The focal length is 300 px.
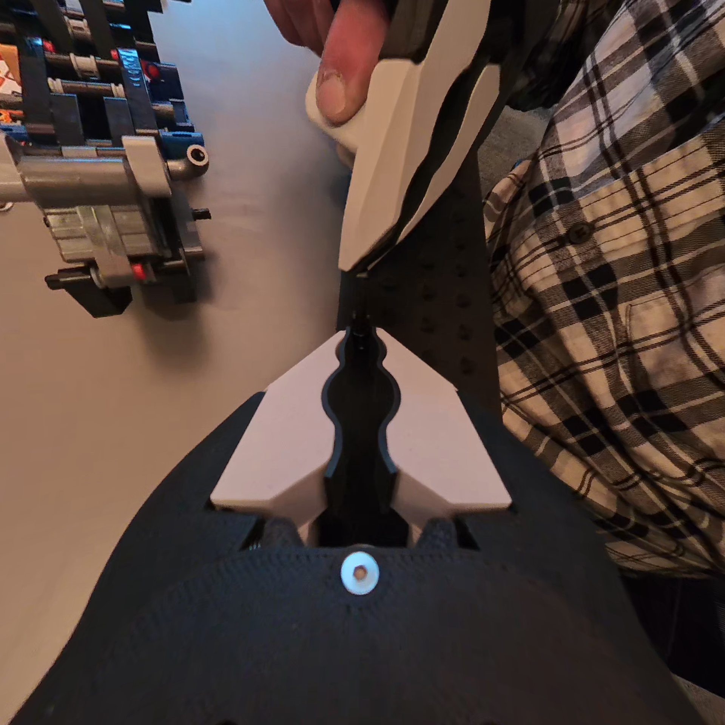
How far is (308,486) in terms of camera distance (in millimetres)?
67

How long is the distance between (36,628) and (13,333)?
11.4 cm

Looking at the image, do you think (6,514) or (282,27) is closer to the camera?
(6,514)

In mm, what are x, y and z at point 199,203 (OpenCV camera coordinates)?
(-93, -91, 174)

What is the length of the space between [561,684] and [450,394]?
0.06 metres

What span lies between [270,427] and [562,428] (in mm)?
181

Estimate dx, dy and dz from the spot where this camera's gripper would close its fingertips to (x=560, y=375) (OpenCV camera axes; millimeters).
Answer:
(118, 23, 29)

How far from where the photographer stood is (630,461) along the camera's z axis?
17.1 cm

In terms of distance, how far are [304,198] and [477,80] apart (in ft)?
0.38

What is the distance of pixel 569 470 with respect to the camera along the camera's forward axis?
0.640 feet

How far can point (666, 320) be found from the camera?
0.15m

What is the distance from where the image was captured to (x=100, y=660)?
0.04 metres

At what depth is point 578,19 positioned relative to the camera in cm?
24.0

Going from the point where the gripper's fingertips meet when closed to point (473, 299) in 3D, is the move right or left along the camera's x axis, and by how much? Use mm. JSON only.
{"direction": "right", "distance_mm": 69}

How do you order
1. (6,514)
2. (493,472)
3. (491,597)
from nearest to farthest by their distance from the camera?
(491,597)
(493,472)
(6,514)

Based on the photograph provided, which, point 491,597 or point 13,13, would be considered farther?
point 13,13

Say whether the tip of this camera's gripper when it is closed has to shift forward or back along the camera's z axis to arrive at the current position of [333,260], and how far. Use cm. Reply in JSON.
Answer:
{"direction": "forward", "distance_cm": 3.9}

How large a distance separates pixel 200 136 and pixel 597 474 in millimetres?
283

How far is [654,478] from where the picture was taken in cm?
16.4

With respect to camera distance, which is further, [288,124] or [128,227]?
[288,124]

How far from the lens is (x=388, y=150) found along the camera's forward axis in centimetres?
10.0

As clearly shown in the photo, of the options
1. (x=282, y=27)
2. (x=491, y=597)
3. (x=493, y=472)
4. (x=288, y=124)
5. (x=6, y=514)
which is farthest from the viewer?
(x=288, y=124)

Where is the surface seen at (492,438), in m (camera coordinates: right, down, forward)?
(0.033, 0.020, 0.078)

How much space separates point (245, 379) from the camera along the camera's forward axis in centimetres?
15.4

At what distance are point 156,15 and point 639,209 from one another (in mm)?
317

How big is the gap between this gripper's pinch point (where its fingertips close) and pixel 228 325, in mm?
71

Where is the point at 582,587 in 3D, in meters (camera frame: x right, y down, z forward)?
(0.037, 0.038, 0.051)
